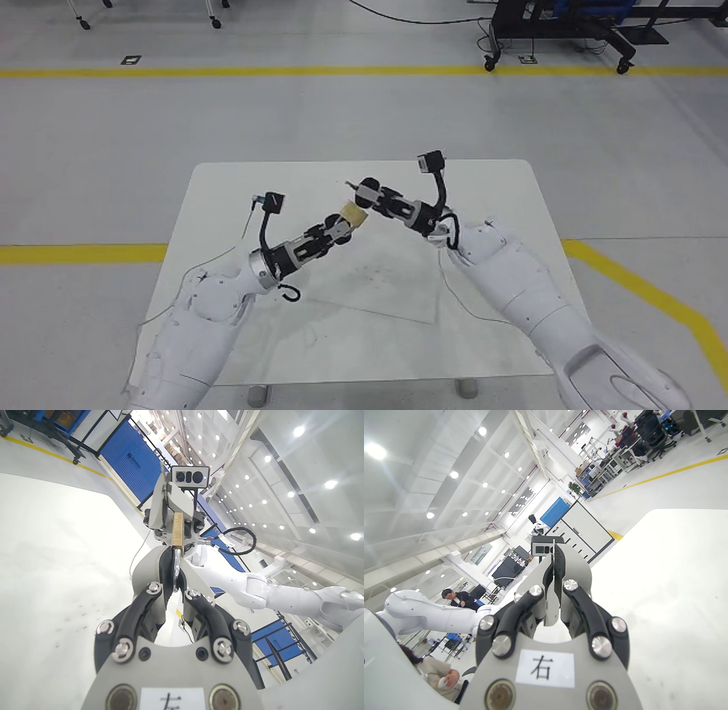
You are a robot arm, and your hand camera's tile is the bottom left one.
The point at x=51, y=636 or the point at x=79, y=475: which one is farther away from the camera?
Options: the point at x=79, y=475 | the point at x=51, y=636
the point at x=79, y=475
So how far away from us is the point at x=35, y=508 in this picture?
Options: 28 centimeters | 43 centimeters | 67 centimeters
28 centimeters
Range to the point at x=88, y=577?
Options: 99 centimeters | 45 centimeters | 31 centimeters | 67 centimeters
31 centimeters
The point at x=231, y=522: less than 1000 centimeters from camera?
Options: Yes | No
Yes
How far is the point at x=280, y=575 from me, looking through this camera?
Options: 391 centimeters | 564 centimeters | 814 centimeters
564 centimeters
